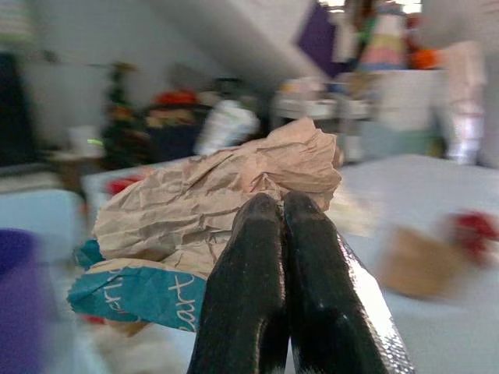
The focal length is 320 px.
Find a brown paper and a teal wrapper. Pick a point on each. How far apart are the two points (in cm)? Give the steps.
Brown paper: at (227, 195), depth: about 12.8 cm
Teal wrapper: at (132, 291), depth: about 11.2 cm
Offset in the image plane: about 4.7 cm
Depth offset = 12.8 - 11.2 = 1.6 cm
Total distance = sqrt(offset in the image plane^2 + depth offset^2) = sqrt(4.7^2 + 1.6^2) = 5.0 cm
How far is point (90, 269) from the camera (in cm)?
12.0
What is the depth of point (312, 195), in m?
0.13
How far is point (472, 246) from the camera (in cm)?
35.4
